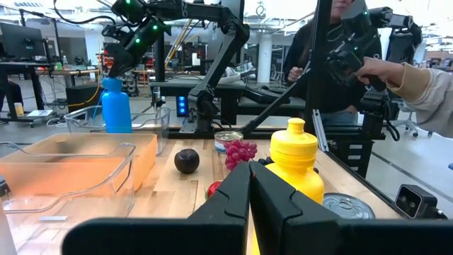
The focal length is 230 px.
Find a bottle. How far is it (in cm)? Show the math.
Position in the image: (117, 106)
Edges: (102, 106), (129, 104)
Apparent size = √((129 − 102)² + (106 − 104)²) = 27 px
True size ≈ 7.4 cm
Depth = focal length × true size / apparent size = 230 × 7.4 / 27 = 63.0 cm
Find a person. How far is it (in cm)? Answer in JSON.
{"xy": [417, 78], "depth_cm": 48.9}
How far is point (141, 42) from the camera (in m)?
0.609
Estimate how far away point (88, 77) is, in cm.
487.0
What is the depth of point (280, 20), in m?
4.211
